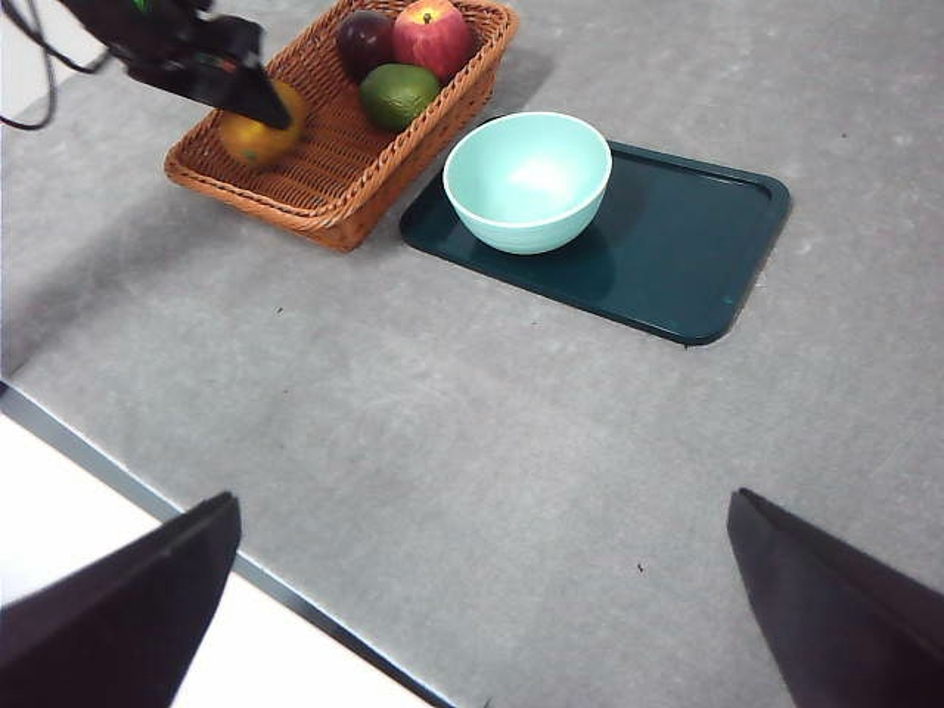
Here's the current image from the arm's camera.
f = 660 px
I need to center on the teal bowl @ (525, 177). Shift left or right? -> right
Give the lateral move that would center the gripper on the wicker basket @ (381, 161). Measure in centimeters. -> left 7.6 centimeters
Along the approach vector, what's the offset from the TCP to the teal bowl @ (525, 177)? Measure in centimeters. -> about 43.1 centimeters
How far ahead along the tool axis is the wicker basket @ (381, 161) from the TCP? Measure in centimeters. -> about 41.1 centimeters
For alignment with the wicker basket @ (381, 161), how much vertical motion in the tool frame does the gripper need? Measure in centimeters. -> up 2.5 centimeters
